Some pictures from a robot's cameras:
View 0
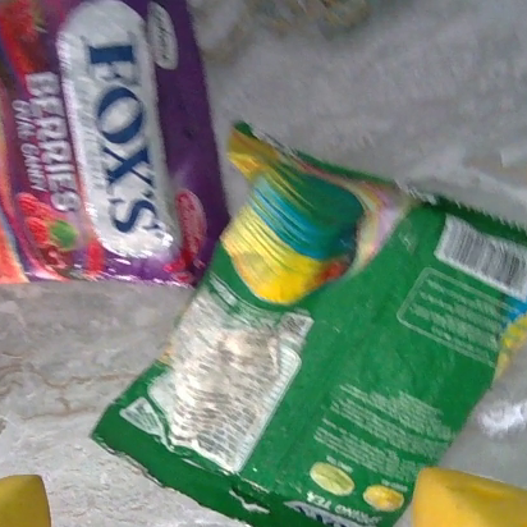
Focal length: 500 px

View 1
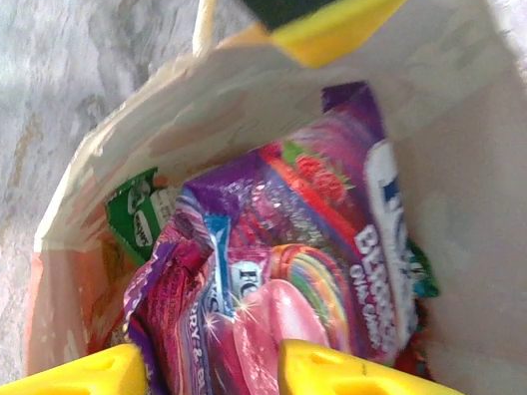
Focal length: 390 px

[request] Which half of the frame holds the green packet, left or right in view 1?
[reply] Left
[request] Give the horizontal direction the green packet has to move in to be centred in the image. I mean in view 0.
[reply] Left
